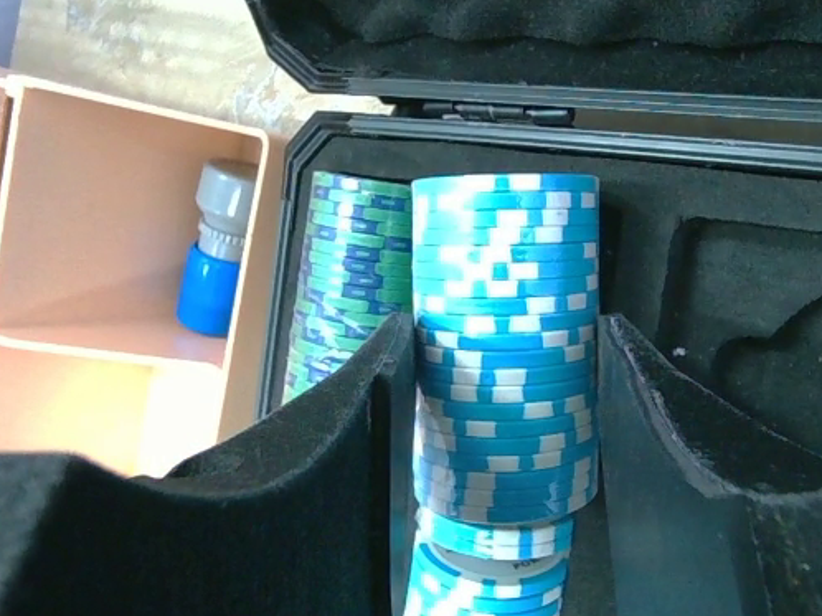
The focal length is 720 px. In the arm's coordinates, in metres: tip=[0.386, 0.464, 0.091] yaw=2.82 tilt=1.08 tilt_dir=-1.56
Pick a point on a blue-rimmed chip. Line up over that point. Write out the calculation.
Blue-rimmed chip: pixel (461, 359)
Spot straight below the gripper: (509, 329)
Gap right in the image ≈ -0.001 m
Gap up in the image ≈ -0.006 m
Image right, in the arm's axes = (cos(yaw), sin(yaw)) = (cos(2.82), sin(2.82)) = (-0.949, 0.316)
Image up, in the arm's axes = (-sin(yaw), cos(yaw)) = (-0.316, -0.949)
Move = gap right × image right + gap up × image up = -0.001 × (-0.949, 0.316) + (-0.006) × (-0.316, -0.949) = (0.003, 0.005) m
Goal = tip + move = (0.386, 0.464) + (0.003, 0.005) = (0.389, 0.469) m
Distance to move = √(0.003² + 0.005²) = 0.006 m
Lined up to begin with (within 0.02 m)? 0.006 < 0.02, so yes
